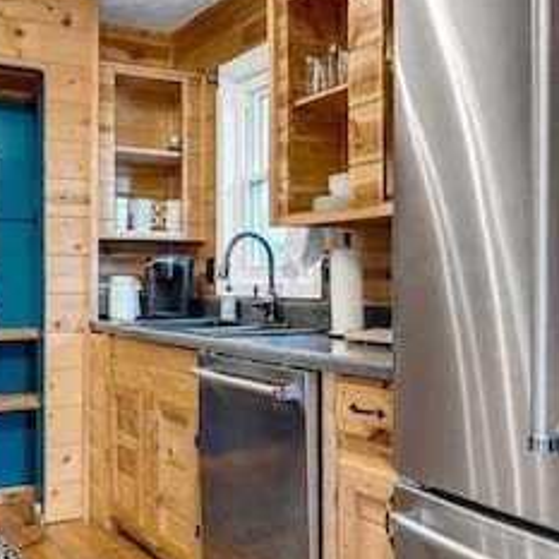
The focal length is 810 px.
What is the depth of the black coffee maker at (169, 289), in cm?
385.4
